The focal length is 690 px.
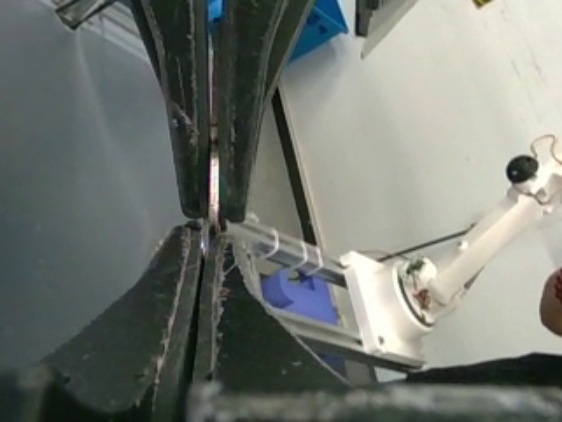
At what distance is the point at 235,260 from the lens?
0.124 metres

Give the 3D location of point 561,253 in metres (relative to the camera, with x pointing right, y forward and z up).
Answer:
(0.838, 2.141, -0.123)

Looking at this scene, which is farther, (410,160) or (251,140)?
(410,160)

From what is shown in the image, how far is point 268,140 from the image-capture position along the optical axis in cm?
281.2

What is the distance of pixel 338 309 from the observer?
3.265 ft

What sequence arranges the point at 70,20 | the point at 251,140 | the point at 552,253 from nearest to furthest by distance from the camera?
the point at 251,140 < the point at 70,20 < the point at 552,253

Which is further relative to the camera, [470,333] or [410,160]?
[410,160]

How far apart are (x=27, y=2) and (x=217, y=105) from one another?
70.6 centimetres

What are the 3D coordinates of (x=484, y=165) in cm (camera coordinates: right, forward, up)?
(67.8, 236.1, 15.5)

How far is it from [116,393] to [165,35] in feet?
0.274

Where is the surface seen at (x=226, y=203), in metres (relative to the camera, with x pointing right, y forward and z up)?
(-0.012, 0.149, 0.002)

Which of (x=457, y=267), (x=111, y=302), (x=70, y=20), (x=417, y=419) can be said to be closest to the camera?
(x=417, y=419)

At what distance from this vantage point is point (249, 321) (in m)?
0.095

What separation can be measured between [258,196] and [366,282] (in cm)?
156.0

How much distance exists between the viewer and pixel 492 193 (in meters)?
2.320

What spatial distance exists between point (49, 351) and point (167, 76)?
49.8 cm

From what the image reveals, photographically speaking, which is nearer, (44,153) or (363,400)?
(363,400)

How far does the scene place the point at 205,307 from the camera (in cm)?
10.0

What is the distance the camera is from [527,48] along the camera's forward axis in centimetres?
237.5

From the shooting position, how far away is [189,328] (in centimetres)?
9.3

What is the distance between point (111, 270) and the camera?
682mm

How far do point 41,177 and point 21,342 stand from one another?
0.171m

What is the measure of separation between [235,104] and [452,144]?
239.8 cm
